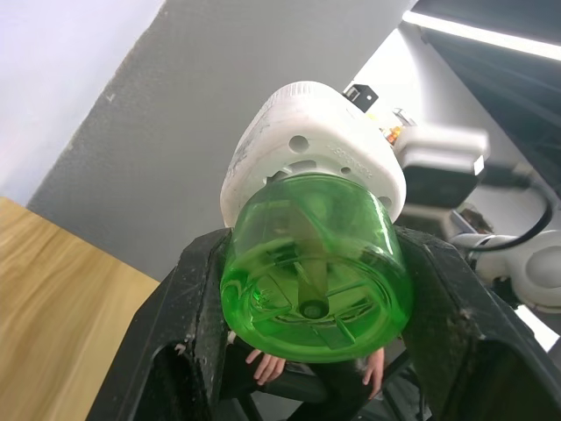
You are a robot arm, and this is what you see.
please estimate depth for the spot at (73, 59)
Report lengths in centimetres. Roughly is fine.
43 centimetres.
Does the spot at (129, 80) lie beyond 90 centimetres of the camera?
No.
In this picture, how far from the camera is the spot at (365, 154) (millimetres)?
100 millimetres.
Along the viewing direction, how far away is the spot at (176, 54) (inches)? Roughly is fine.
25 inches.
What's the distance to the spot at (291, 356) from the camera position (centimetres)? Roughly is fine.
9 centimetres.
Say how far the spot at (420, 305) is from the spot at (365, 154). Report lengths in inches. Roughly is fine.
2 inches.
